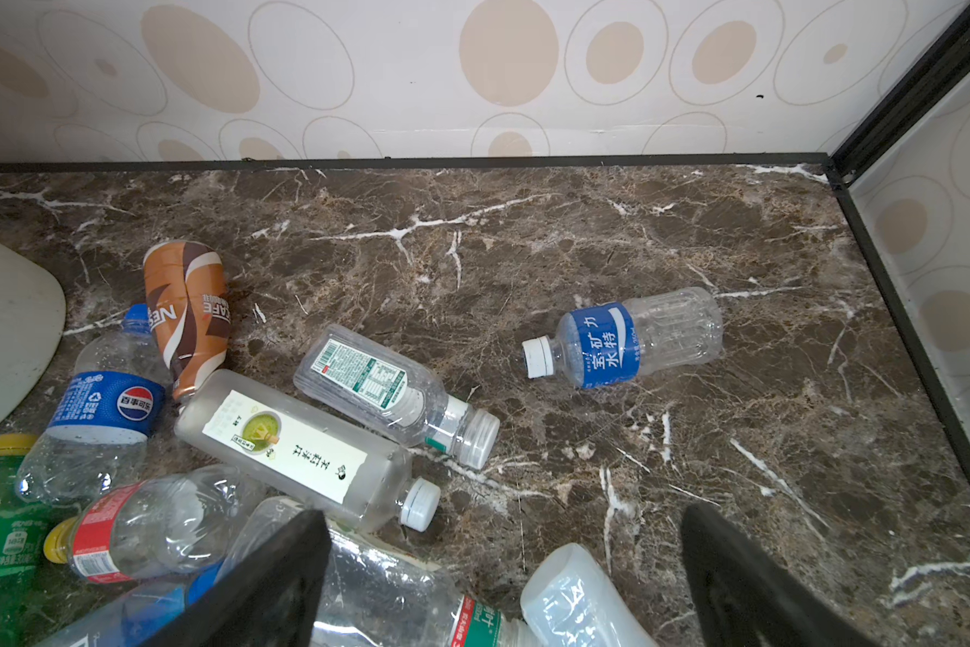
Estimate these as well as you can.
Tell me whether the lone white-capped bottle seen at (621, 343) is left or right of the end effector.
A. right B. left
A. right
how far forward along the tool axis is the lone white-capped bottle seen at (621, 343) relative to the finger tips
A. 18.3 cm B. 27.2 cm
A. 18.3 cm
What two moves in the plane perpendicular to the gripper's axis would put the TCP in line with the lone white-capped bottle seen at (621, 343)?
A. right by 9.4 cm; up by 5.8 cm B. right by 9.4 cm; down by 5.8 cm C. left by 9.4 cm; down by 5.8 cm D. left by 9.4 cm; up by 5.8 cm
B. right by 9.4 cm; down by 5.8 cm
